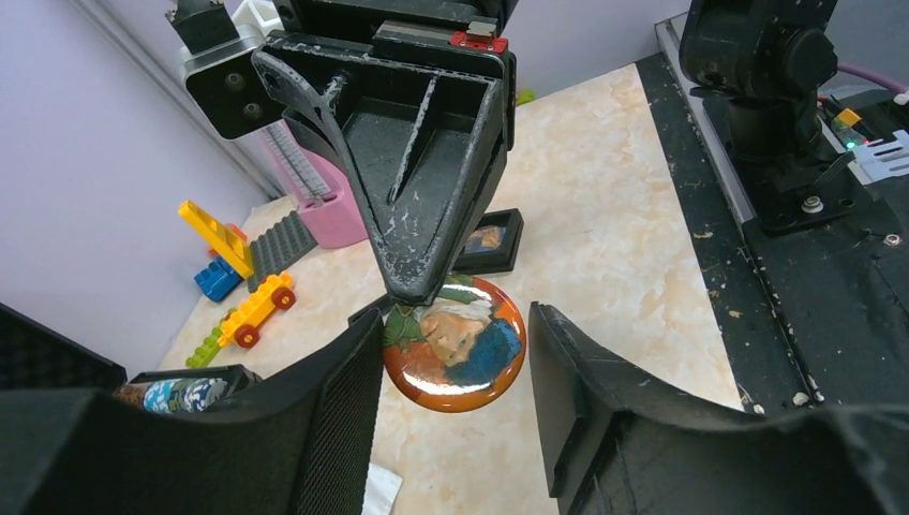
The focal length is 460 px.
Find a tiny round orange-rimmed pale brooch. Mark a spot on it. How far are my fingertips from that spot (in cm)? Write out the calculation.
Where the fingertips would meet: at (462, 318), depth ≈ 14.9 cm
Tiny round orange-rimmed pale brooch: at (456, 340), depth ≈ 13.5 cm
Ahead = object depth - fingertip depth = 13.5 - 14.9 = -1.4 cm
Right of the fingertips ≈ -0.2 cm
Down from the fingertips ≈ 0.5 cm
Distance = √(ahead² + right² + down²) = √((-1.4)² + (-0.2)² + 0.5²) = 1.5 cm
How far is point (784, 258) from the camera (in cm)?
33.9
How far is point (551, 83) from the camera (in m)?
0.71
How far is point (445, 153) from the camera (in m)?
0.17
